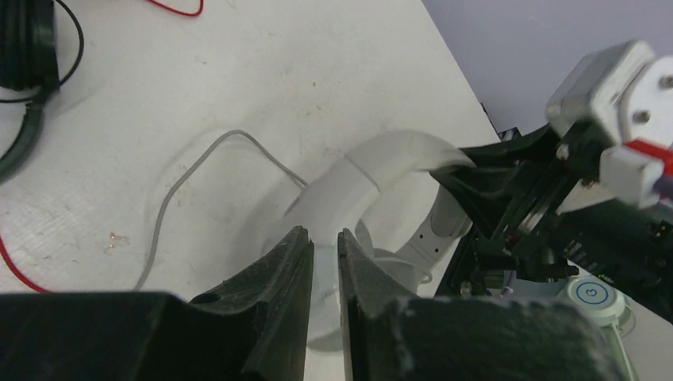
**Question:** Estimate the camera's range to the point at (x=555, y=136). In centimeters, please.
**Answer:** 20.1cm.

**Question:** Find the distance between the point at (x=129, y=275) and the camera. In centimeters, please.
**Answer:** 28.0cm.

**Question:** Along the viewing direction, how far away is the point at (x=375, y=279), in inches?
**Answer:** 3.5in.

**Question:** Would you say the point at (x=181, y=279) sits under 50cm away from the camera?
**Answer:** Yes.

